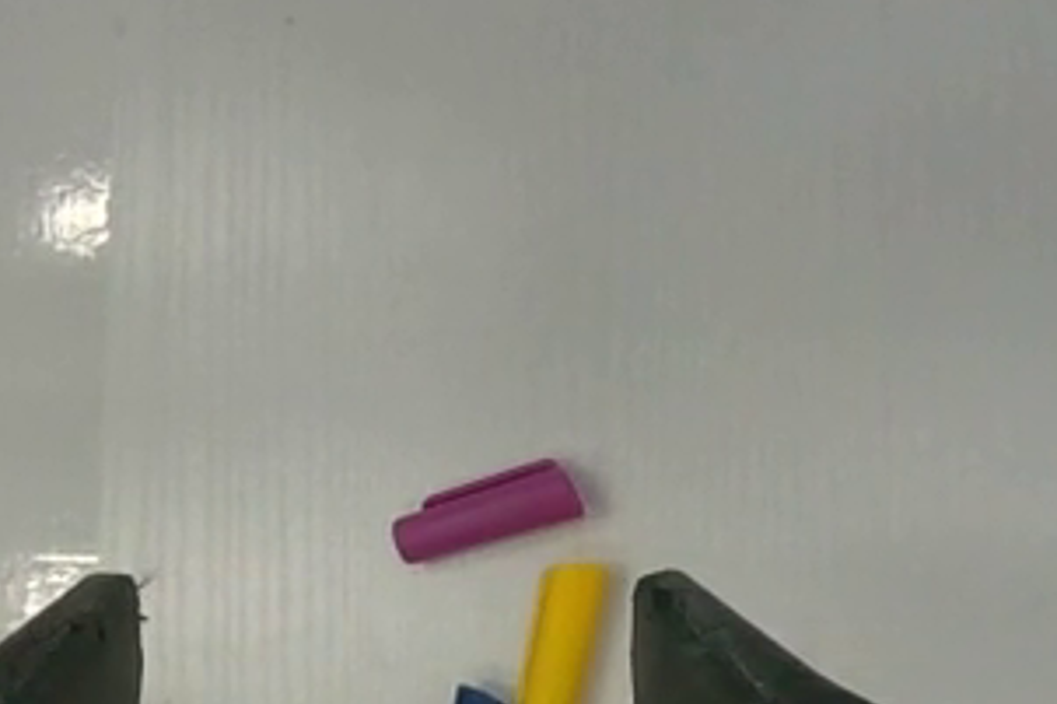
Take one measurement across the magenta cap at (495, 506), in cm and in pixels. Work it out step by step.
Real size ≈ 4.2 cm
Opposite edges: (393, 536), (575, 484)
Size in pixels = √((575 - 393)² + (536 - 484)²) = 189 px
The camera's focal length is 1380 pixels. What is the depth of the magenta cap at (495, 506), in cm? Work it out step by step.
Depth = focal length · real size / size in pixels = 1380 · 4.2 / 189 = 30.7 cm
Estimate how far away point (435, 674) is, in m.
0.306
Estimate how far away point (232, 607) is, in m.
0.324
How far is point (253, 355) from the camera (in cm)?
32.7
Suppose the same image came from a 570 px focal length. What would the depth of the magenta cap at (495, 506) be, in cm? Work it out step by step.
Depth = focal length · real size / size in pixels = 570 · 4.2 / 189 = 12.7 cm
